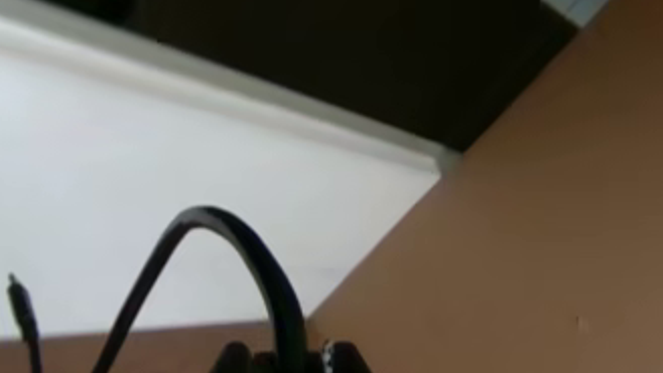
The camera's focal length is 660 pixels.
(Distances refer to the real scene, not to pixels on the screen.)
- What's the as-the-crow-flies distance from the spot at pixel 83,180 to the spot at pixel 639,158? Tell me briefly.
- It comes to 73.3 centimetres.
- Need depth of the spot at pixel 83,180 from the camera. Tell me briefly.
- Somewhere near 60.2 centimetres.
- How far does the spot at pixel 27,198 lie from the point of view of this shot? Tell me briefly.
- It's roughly 57.3 centimetres from the lens.
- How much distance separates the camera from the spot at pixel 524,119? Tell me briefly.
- 102.0 centimetres, roughly.
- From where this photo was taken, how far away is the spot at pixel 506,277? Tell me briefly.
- Roughly 100.9 centimetres.
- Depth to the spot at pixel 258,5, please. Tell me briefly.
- About 89.7 centimetres from the camera.
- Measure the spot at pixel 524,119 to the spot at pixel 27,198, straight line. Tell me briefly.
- About 73.2 centimetres.
